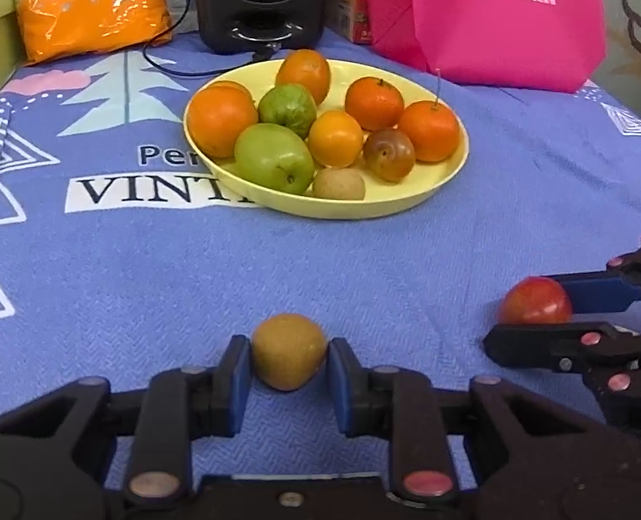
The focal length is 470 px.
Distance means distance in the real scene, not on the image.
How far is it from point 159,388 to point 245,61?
1.252 ft

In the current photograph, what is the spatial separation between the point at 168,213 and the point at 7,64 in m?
0.299

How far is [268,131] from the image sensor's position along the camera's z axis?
0.801 feet

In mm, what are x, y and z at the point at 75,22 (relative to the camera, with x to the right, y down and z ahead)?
(-229, -223, 355)

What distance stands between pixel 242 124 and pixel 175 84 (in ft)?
0.423

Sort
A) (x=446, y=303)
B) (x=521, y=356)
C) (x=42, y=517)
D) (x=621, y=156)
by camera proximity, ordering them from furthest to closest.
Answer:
(x=621, y=156)
(x=446, y=303)
(x=521, y=356)
(x=42, y=517)

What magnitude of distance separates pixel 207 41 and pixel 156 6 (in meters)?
0.069

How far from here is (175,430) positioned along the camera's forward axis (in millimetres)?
74

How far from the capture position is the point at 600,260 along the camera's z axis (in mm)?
234

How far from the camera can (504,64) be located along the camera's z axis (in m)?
0.425

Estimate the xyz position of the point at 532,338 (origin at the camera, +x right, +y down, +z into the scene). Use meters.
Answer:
(0.078, 0.029, 0.157)

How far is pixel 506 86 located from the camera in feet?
1.446

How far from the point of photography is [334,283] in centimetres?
19.0

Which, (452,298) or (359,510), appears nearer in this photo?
(359,510)

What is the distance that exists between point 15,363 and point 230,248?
101 mm

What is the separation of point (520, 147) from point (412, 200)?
15.1 cm

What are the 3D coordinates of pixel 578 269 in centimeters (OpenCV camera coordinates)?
(14.0, 0.6, 22.6)

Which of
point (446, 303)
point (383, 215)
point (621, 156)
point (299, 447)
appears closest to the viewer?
point (299, 447)

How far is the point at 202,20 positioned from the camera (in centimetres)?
39.5

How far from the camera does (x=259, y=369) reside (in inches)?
5.58

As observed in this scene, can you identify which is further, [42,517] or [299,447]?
[299,447]

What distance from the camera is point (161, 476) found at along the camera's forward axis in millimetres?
61

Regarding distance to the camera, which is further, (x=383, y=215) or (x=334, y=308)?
(x=383, y=215)
